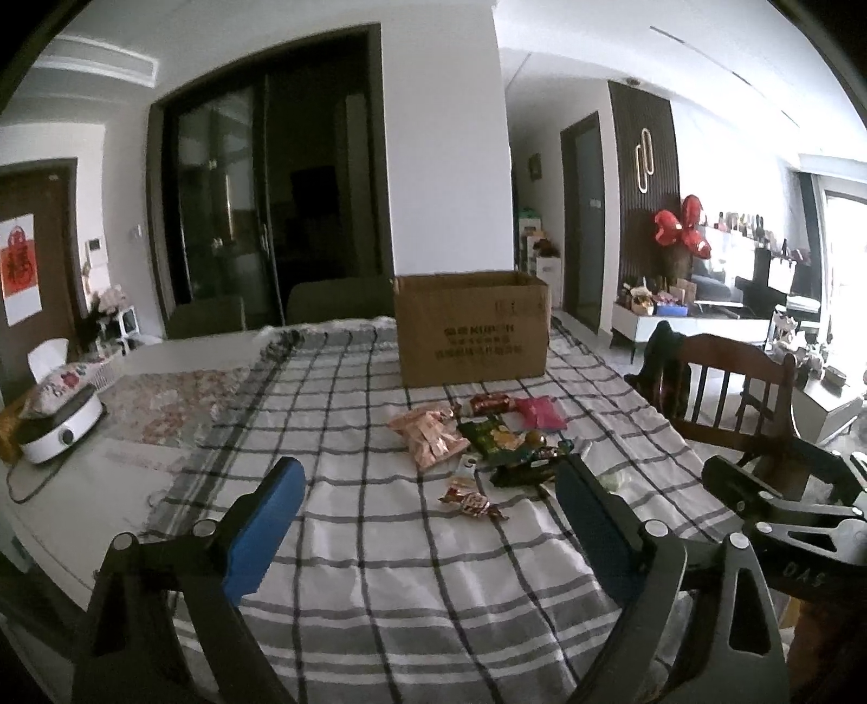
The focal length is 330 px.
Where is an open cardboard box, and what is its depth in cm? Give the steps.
Location: (470, 328)
Endpoints: (397, 332), (550, 322)
Apparent size = √((550 - 397)² + (332 - 322)²) = 153 px
Physical size ≈ 23.2 cm
Distance = focal length × physical size / apparent size = 330 × 23.2 / 153 = 50.0 cm
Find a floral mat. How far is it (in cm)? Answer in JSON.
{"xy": [174, 396], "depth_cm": 53.6}
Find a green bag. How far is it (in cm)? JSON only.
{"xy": [496, 439], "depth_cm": 36.5}
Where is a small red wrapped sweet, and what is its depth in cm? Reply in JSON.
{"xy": [472, 501], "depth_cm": 28.2}
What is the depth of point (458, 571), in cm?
22.6
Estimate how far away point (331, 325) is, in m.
0.88
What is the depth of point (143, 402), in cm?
51.1
